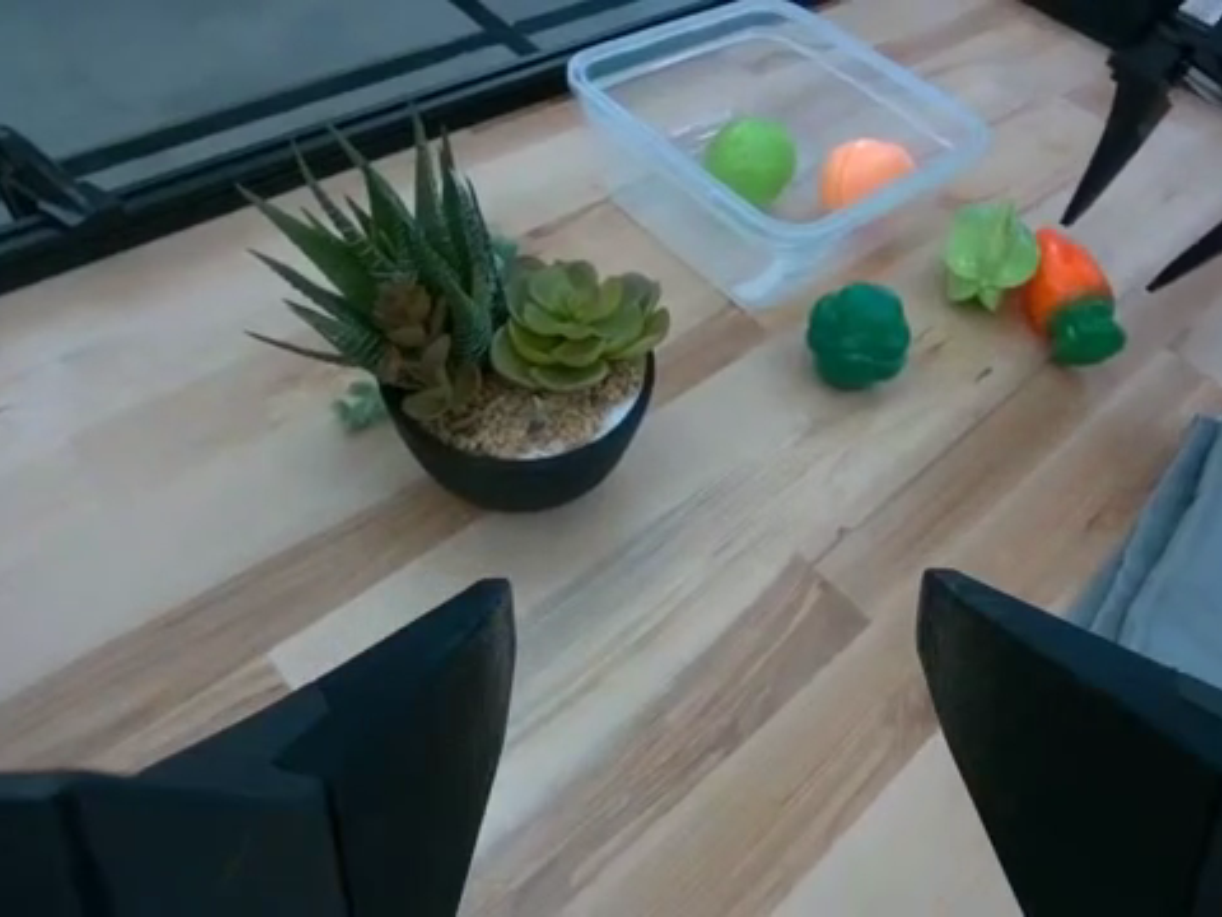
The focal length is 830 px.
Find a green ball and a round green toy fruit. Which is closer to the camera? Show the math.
Green ball: pixel (749, 156), depth ~ 43.5 cm
Round green toy fruit: pixel (859, 334), depth ~ 36.9 cm
Comparison: 36.9 < 43.5
Closer: round green toy fruit
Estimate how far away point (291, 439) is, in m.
0.344
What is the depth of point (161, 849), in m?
0.043
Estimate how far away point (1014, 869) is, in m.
0.084
